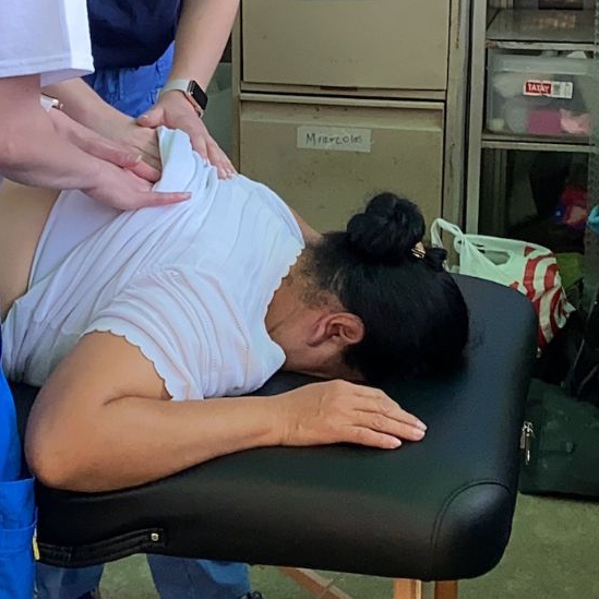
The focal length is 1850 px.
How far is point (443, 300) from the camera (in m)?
2.472
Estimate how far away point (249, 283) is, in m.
2.436
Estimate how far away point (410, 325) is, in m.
2.446
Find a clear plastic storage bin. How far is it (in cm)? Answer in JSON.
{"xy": [540, 94], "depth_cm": 355.1}
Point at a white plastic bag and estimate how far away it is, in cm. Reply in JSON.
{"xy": [512, 272], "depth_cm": 339.2}
